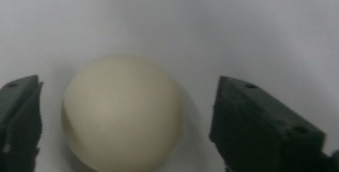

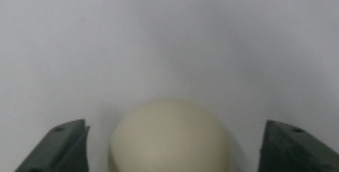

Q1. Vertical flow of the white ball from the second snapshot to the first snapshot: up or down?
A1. up

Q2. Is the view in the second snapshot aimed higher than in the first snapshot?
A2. yes

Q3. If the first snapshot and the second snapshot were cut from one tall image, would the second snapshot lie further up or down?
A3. up

